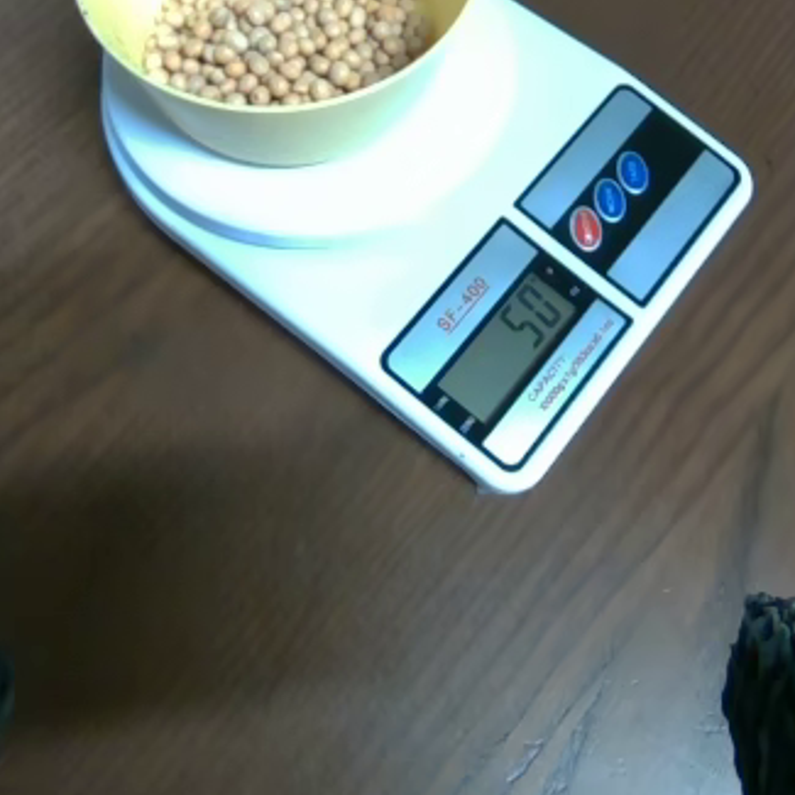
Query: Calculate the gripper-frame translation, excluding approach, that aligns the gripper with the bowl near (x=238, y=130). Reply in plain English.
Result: Needs 1.4 inches left and 1.4 inches up to point at the bowl.
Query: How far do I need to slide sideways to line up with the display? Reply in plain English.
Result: I'd say 1.8 inches right.
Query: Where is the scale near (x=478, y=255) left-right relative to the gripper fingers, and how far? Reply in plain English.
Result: It's 1.4 inches right.
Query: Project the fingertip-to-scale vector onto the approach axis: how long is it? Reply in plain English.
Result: Roughly 7.1 inches.
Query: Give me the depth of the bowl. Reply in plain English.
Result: Its depth is about 8.7 inches.
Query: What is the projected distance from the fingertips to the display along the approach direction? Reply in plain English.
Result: It's 6.4 inches.
